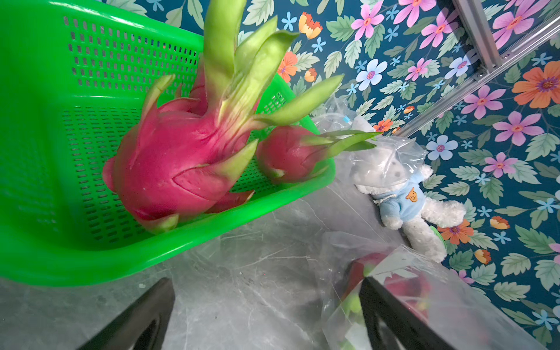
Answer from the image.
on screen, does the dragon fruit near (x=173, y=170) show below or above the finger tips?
above
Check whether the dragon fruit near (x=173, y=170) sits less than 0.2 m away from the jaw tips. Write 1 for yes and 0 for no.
1
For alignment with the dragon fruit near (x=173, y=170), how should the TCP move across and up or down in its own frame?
left: 0.073 m / up: 0.025 m
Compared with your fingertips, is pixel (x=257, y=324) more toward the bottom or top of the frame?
bottom
